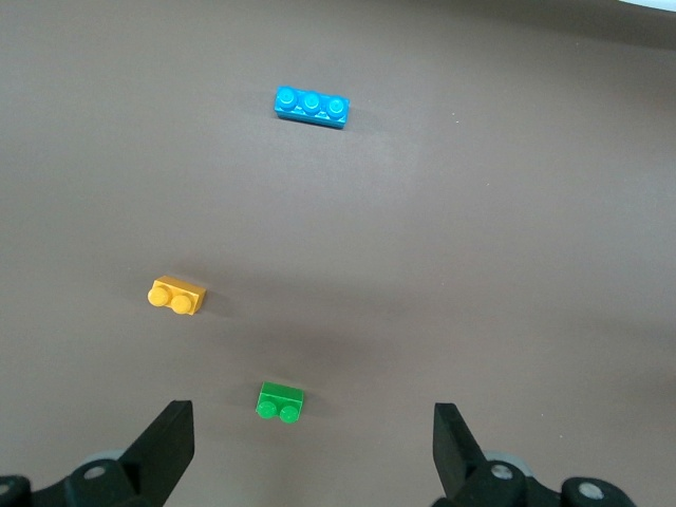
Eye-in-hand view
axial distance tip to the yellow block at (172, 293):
39 cm.
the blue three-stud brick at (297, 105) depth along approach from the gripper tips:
39 cm.
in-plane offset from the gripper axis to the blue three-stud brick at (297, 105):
Left: 5 cm, up: 23 cm.
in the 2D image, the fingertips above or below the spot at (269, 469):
Above.
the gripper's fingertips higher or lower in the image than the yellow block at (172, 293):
Lower.
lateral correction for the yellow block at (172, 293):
Left.
